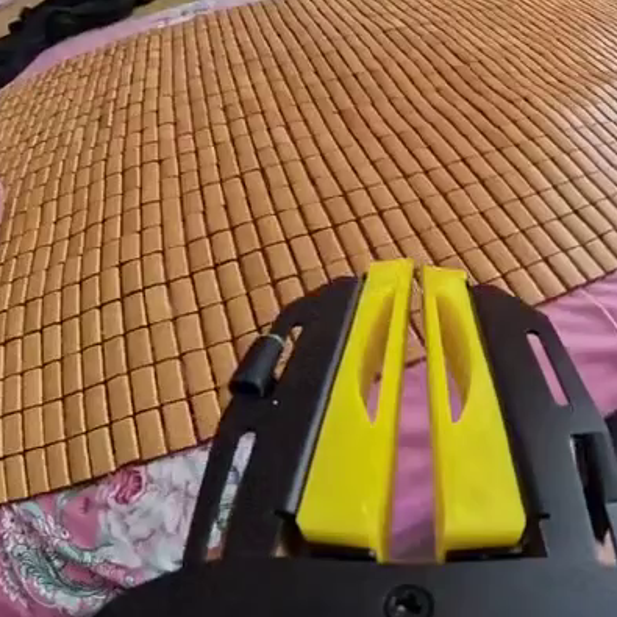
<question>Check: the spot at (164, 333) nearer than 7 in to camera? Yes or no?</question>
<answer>no</answer>
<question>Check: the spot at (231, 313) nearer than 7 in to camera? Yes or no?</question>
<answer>no</answer>
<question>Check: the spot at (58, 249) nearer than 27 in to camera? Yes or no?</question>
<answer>yes</answer>
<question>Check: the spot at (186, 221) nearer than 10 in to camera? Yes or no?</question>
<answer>no</answer>
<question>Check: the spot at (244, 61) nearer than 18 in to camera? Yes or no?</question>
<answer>no</answer>
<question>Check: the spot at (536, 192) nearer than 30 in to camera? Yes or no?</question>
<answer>yes</answer>
